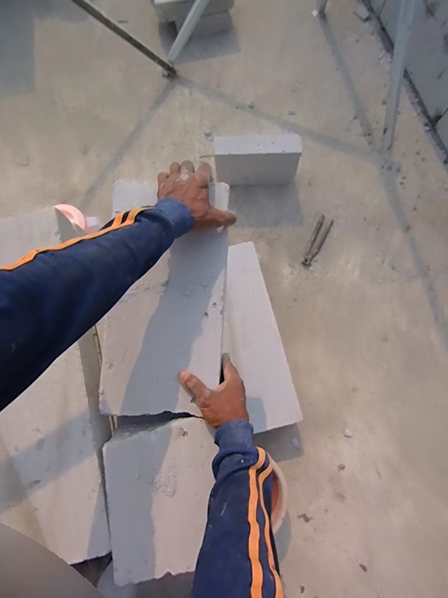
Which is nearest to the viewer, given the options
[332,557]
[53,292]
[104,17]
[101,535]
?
[53,292]

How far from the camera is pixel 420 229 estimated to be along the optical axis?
1.235m

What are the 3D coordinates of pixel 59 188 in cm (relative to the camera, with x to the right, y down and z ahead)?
(-72.7, -48.8, 132.6)

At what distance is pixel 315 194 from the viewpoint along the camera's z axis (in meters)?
1.266

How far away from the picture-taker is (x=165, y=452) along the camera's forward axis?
0.482 m

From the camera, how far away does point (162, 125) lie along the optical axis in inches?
52.62

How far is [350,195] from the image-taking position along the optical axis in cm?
126.5

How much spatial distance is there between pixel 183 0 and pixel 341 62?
76.7 centimetres

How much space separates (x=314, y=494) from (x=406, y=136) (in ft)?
4.920

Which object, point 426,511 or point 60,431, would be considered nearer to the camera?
point 60,431

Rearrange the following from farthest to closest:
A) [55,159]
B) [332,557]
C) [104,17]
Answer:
1. [55,159]
2. [104,17]
3. [332,557]

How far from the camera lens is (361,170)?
50.27 inches

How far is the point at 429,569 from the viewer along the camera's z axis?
970 millimetres

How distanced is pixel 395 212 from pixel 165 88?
118.2cm

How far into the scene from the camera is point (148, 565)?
450mm

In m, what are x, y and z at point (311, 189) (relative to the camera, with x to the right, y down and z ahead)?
(0.370, -0.464, 1.270)

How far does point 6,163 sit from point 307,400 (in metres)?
1.624

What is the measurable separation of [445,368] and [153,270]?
3.825ft

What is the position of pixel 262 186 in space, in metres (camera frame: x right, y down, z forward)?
(0.162, -0.480, 1.280)

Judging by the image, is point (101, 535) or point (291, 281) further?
point (291, 281)

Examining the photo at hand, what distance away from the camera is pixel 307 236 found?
4.004 ft

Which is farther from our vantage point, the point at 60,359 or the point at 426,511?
the point at 426,511

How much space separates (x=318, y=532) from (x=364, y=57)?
200.2 cm
